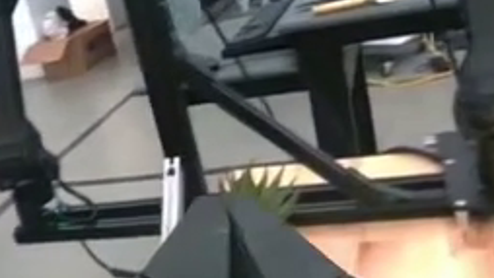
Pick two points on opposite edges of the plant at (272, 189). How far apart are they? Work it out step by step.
Actual size ≈ 7.1 cm
Opposite edges: (237, 173), (297, 200)
Size in pixels = √((297 − 237)² + (200 − 173)²) = 66 px
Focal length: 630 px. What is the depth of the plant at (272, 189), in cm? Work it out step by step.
Depth = focal length × actual size ÷ size in pixels = 630 × 7.1 ÷ 66 = 67.8 cm
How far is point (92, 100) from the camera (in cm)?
510.3
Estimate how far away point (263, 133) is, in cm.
74.2
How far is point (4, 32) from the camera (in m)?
0.867
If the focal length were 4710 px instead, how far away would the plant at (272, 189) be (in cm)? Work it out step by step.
Depth = focal length × actual size ÷ size in pixels = 4710 × 7.1 ÷ 66 = 506.7 cm
